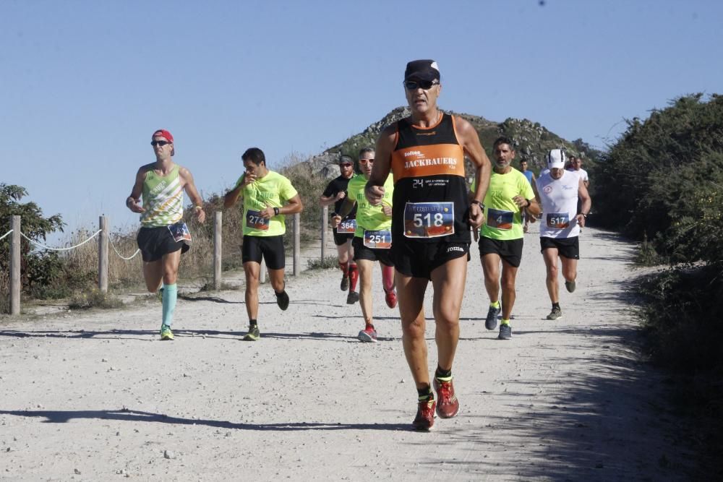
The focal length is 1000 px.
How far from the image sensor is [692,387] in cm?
848

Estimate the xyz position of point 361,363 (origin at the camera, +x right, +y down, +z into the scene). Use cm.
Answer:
(0, 119, 976)

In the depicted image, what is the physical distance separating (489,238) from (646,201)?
54.9 ft

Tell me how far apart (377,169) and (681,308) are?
6.39 meters

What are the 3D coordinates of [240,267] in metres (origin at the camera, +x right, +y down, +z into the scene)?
(-2.68, 0.59, 22.17)

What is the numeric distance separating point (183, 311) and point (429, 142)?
868cm

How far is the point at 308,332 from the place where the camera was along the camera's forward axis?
12.1 metres

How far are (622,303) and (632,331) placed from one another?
291cm

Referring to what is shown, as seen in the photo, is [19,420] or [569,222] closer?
[19,420]

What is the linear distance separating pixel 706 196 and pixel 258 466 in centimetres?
915

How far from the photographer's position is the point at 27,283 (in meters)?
16.2

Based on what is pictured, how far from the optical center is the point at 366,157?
1173cm

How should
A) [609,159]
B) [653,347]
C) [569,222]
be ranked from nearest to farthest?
1. [653,347]
2. [569,222]
3. [609,159]

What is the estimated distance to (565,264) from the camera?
13.5 m

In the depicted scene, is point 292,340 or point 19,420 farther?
point 292,340

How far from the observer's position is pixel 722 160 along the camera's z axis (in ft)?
59.7

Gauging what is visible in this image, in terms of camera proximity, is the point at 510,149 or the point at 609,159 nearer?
the point at 510,149

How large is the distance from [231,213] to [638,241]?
1130 cm

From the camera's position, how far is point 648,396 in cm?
816

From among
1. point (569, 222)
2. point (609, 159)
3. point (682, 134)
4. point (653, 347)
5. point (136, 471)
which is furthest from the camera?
point (609, 159)

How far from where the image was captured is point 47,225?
53.6ft

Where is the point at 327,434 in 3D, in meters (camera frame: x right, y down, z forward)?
(-0.23, 1.29, 6.66)

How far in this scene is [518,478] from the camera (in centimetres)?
541
